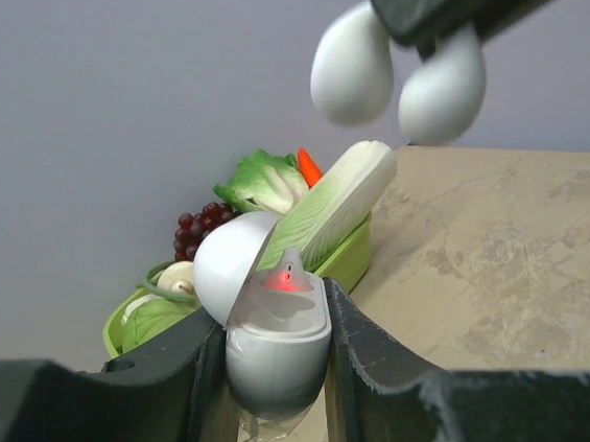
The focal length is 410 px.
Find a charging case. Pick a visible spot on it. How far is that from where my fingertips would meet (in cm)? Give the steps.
Where the fingertips would meet: at (285, 290), depth ≈ 14.8 cm
Charging case: at (273, 312), depth ≈ 10.3 cm
Forward = object depth − fingertip depth = 10.3 − 14.8 = -4.5 cm
Right of the fingertips ≈ -0.1 cm
Down from the fingertips ≈ -0.2 cm
Total distance = √(forward² + right² + down²) = √((-4.5)² + (-0.1)² + (-0.2)²) = 4.5 cm
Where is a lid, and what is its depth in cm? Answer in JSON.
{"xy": [229, 256], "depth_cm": 9.3}
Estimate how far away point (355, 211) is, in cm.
48.5
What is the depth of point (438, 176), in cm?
69.9
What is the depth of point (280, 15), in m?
0.672
